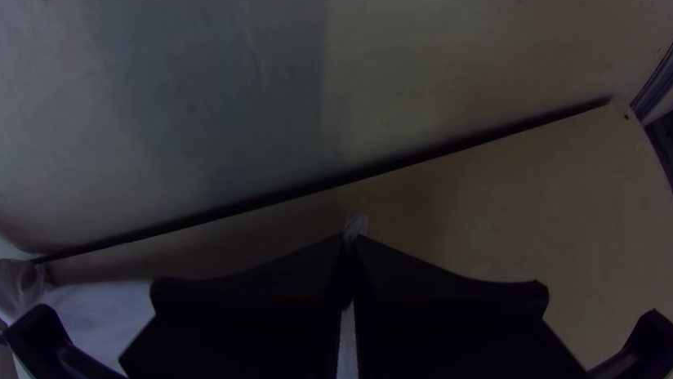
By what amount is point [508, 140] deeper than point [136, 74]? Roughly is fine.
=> 8 cm
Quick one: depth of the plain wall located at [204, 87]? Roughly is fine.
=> 11 cm
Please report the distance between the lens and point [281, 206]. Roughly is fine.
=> 19 cm
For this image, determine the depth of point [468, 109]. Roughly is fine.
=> 16 cm
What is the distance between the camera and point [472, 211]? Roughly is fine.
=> 16 cm
